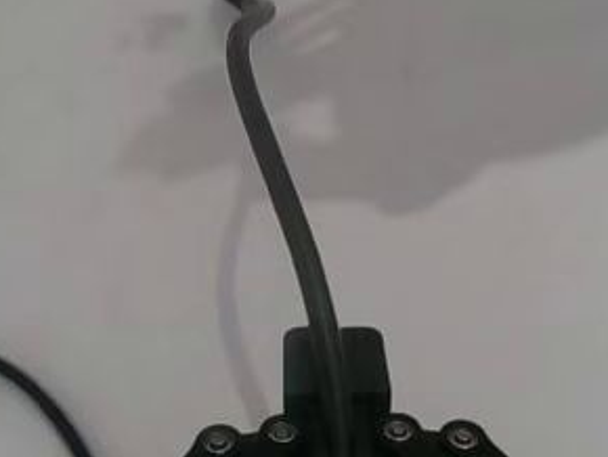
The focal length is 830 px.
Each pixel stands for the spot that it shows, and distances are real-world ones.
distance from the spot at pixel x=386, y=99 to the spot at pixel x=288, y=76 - 1.6 in
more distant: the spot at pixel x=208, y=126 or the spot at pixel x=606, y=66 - the spot at pixel x=208, y=126
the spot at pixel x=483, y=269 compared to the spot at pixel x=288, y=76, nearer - the spot at pixel x=483, y=269
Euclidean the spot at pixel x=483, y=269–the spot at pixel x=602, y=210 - 1.5 in
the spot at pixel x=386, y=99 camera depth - 11.3 in
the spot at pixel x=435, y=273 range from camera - 9.8 in
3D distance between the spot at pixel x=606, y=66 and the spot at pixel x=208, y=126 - 5.5 in
